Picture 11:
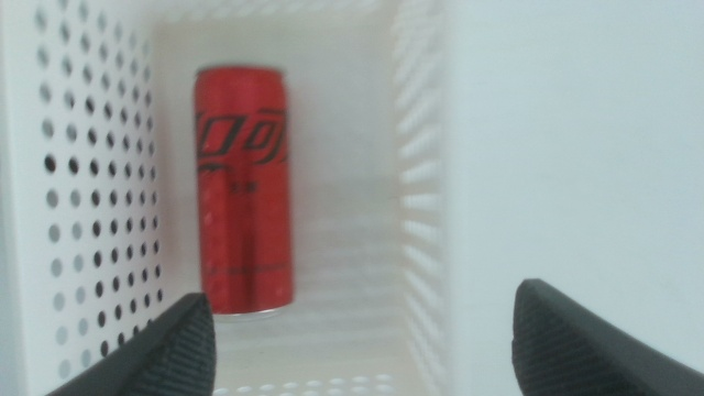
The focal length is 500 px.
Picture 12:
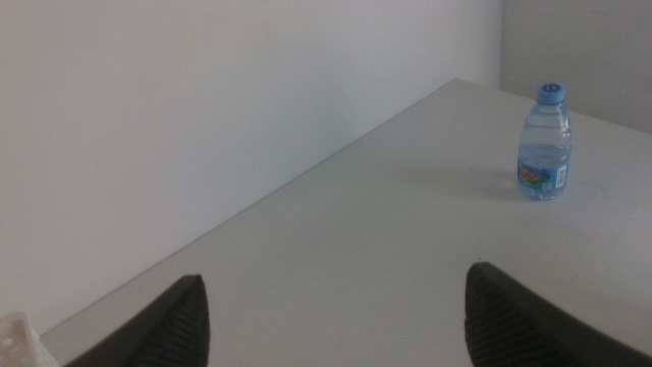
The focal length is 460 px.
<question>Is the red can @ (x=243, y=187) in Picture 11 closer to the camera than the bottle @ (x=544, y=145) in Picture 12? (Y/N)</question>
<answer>Y</answer>
